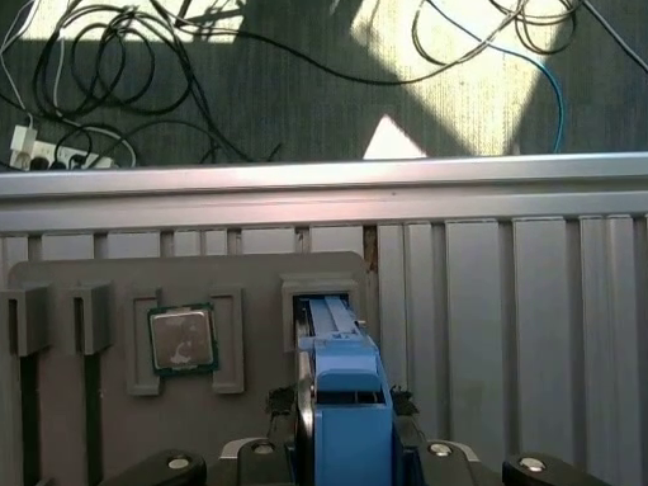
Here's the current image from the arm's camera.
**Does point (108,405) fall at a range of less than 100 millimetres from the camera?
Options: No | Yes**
No

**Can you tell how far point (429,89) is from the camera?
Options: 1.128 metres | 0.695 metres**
1.128 metres

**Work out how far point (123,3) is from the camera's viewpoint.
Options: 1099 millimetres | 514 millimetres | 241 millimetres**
1099 millimetres

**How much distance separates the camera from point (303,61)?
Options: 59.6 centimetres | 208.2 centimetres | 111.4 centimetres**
111.4 centimetres

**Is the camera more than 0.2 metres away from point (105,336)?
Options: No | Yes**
Yes

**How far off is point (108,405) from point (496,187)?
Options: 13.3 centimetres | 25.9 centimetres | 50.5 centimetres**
25.9 centimetres

